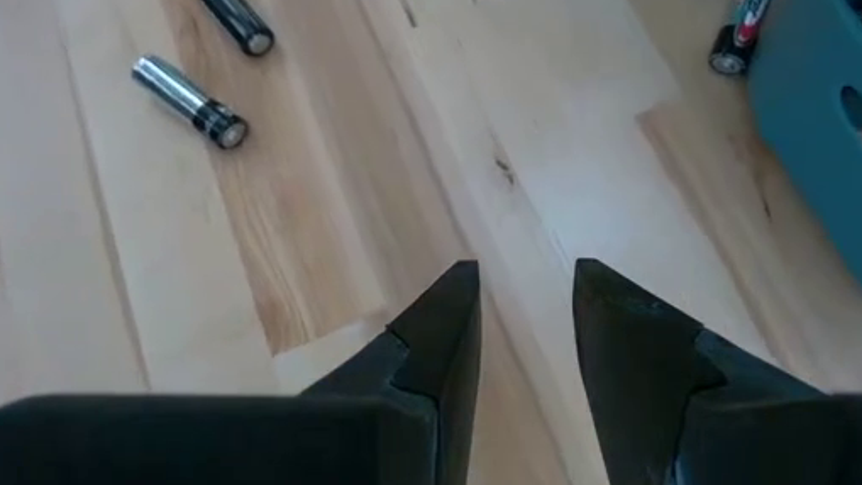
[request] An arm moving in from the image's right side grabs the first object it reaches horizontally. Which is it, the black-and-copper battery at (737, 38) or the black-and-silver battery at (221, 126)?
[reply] the black-and-copper battery
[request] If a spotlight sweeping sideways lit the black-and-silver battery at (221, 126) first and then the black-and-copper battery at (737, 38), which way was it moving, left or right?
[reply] right
